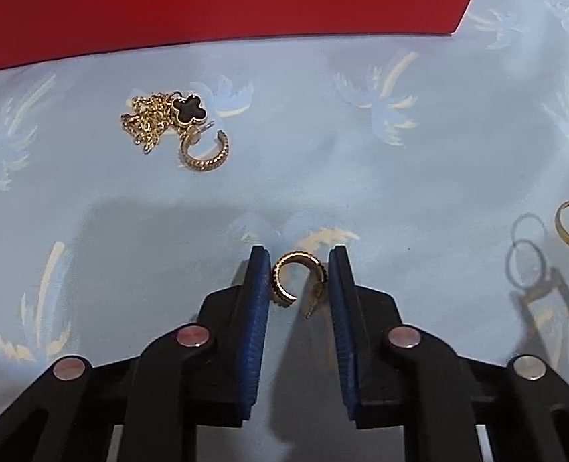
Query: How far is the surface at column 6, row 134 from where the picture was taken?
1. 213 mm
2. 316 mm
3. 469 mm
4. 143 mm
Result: 4.
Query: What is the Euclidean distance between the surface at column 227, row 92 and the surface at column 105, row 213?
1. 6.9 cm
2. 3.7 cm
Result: 1.
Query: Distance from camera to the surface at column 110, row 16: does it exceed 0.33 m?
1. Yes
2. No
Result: 2.
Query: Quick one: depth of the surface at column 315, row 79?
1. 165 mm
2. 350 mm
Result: 1.
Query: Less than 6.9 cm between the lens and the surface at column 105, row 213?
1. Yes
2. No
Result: 2.
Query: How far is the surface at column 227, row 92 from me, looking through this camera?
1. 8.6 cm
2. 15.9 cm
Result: 2.
